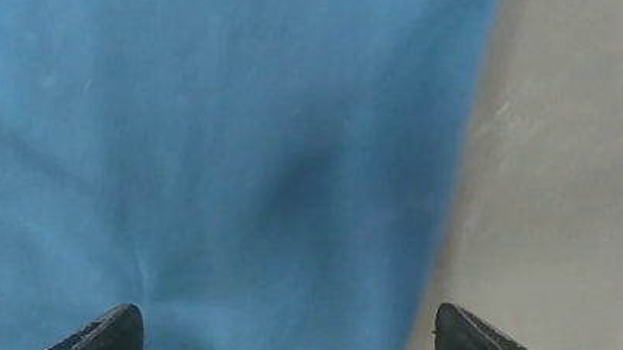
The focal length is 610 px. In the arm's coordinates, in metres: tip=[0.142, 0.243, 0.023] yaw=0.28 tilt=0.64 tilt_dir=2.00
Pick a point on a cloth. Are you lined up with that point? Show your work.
Cloth: pixel (167, 84)
Where the gripper would land if lowered straight down: (292, 303)
Offset right in the picture ≈ -0.030 m
Offset up in the picture ≈ 0.054 m
Picture right, in the arm's axes = (cos(yaw), sin(yaw)) = (cos(0.28), sin(0.28)) = (0.961, 0.276)
Picture up, in the arm's axes = (-sin(yaw), cos(yaw)) = (-0.276, 0.961)
Move = offset right × picture right + offset up × picture up = -0.030 × (0.961, 0.276) + 0.054 × (-0.276, 0.961) = (-0.044, 0.044) m
New position = tip + move = (0.142, 0.243) + (-0.044, 0.044) = (0.098, 0.287) m
Length of the move = √((-0.044)² + 0.044²) = 0.062 m
Lined up (within 0.02 m)? 0.062 ≥ 0.02, so no
